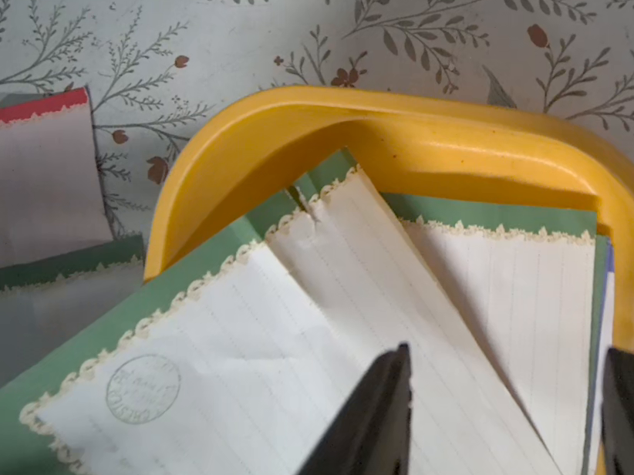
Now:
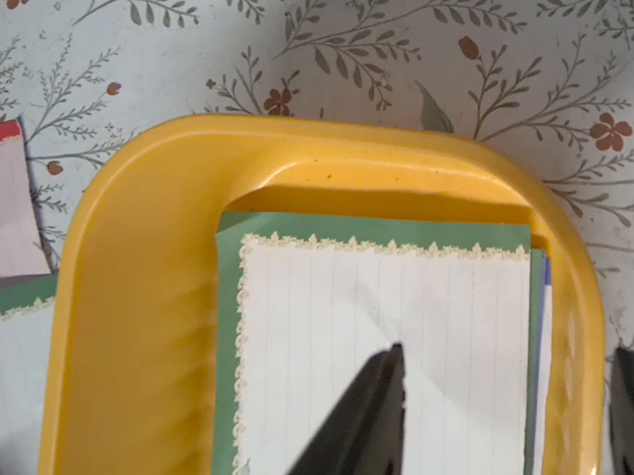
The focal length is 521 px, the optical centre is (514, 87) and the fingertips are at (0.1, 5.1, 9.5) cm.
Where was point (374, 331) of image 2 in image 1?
[438, 309]
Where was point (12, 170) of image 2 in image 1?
[79, 137]
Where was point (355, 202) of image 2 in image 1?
[422, 182]
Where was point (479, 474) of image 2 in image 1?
[538, 452]
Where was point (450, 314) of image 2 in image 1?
[515, 295]
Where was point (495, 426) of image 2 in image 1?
[557, 403]
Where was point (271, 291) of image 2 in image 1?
[338, 265]
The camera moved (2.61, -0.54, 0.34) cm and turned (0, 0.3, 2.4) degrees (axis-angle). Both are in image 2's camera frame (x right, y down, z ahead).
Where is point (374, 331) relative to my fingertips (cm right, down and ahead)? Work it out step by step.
Same point in image 1: (438, 309)
Lens distortion: small
Corrected for the turn = (438, 309) rotated by (0, -0.3, -2.4) degrees = (445, 312)
Shift in x = 445 - 374 = 71 px
Pixels from centre = 445 - 514 = -69 px
Depth = (focal length * move right - pixels from centre * move ahead) / shift = (521 * 2.61 - (-69) * 0.34) / 71 = (1359.81 - (-23.46)) / 71 = 1383.27 / 71 = 19.5 cm
Right of the camera ~ -5.2 cm
Down from the camera ~ 8.5 cm
Offset = (right, down, depth) - fingertips = (-5.2, 8.5, 19.5) - (0.1, 5.1, 9.5) = (-5.3, 3.4, 10.0) cm
Would the fingertips close on that exact spot? no
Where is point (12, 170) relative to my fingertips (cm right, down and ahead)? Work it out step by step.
Same point in image 1: (79, 137)
Lens distortion: small
Corrected for the turn = (79, 137) rotated by (0, -0.3, -2.4) degrees = (77, 156)
Shift in x = 77 - 12 = 65 px
Pixels from centre = 77 - 514 = -437 px
Depth = (focal length * move right - pixels from centre * move ahead) / shift = (521 * 2.61 - (-437) * 0.34) / 65 = (1359.81 - (-148.58)) / 65 = 1508.39 / 65 = 23.2 cm
Right of the camera ~ -22.4 cm
Down from the camera ~ 3.5 cm
Offset = (right, down, depth) - fingertips = (-22.4, 3.5, 23.2) - (0.1, 5.1, 9.5) = (-22.5, -1.6, 13.7) cm
Would the fingertips close on that exact spot? no
